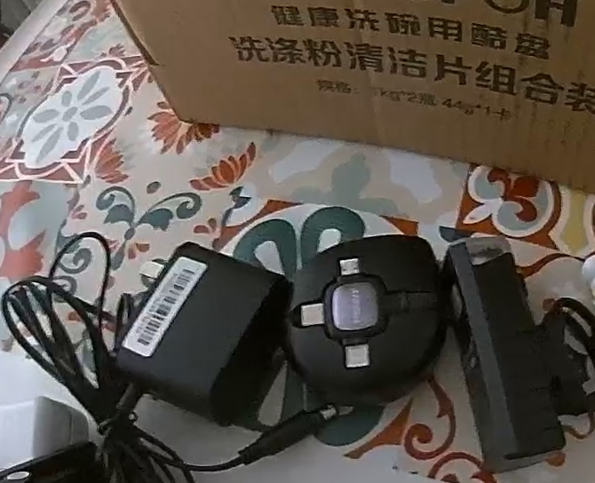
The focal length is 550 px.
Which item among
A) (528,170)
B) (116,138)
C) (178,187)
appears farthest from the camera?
(116,138)

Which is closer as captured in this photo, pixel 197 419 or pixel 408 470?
pixel 408 470

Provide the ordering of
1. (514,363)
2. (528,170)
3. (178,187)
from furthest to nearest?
(178,187) > (528,170) > (514,363)

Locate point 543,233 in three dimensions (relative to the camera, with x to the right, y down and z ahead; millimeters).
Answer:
(92, -6, 194)

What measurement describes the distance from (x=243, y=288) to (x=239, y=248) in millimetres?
46

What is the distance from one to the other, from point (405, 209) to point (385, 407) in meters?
0.080

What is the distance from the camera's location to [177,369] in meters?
0.164

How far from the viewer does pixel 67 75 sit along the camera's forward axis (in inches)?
13.20

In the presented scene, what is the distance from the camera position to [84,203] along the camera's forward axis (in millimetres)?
262

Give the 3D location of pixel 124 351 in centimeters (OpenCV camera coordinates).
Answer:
(-5.7, 3.4, 17.1)

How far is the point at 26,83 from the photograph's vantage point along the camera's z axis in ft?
1.147

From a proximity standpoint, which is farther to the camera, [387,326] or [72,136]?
[72,136]

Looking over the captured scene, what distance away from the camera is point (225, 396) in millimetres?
163

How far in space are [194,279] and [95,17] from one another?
0.956 feet

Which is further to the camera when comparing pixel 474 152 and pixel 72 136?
pixel 72 136

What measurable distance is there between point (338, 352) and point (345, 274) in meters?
0.026

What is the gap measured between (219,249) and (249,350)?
0.065m

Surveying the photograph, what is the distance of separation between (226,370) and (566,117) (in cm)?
13.9

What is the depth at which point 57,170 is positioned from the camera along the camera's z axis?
0.283 metres

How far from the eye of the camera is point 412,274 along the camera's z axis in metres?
0.169

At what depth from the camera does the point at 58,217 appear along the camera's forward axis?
0.861ft

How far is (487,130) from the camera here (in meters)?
0.193

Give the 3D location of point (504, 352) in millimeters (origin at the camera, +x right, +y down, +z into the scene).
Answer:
(60, 31, 147)
